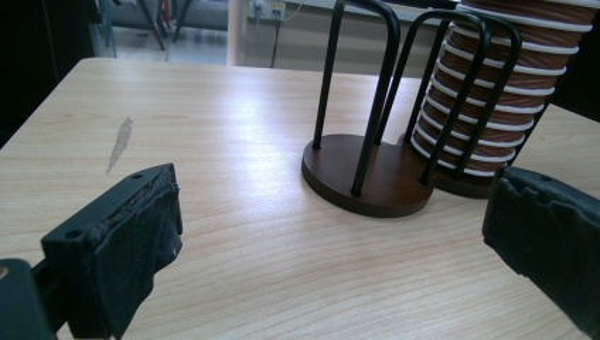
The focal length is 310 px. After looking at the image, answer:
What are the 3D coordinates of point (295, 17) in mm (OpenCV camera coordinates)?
(-24, -735, 1475)

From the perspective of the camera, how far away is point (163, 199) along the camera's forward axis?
0.249ft

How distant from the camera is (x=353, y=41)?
1.630 meters

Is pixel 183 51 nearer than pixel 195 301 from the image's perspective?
No

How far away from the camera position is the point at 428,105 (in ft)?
0.876

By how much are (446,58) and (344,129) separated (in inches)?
4.90

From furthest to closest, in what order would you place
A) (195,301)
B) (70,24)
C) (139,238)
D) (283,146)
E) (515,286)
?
(70,24) → (283,146) → (515,286) → (195,301) → (139,238)

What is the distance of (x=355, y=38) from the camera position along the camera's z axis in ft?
5.328

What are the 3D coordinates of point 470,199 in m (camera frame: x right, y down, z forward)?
(0.144, 0.024, 0.258)

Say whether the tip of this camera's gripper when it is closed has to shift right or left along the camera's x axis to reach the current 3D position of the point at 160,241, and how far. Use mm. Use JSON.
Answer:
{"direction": "left", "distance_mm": 44}

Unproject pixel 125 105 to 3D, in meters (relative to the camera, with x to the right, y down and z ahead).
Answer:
(-0.176, -0.065, 0.307)

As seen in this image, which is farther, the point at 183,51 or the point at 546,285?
the point at 183,51

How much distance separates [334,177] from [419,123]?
107 mm

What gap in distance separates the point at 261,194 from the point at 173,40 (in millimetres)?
3555

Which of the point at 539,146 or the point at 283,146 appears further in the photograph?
the point at 539,146

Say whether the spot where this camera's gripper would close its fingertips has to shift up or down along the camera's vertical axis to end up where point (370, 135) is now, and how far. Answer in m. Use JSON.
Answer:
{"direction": "up", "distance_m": 0.030}

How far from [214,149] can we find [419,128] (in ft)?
0.603

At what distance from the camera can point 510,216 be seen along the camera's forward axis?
0.081 m

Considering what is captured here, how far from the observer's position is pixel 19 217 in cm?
16.9

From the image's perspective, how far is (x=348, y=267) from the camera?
17.6 centimetres

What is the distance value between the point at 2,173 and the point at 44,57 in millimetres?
1111

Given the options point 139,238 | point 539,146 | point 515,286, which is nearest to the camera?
point 139,238

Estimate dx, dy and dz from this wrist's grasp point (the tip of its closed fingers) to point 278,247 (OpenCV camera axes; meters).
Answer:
(-0.022, 0.038, 0.067)

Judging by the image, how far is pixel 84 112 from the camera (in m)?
0.283

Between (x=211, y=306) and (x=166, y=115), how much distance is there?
0.719 ft

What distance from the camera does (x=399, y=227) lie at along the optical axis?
213 millimetres

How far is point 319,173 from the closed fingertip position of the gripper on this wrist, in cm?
12.2
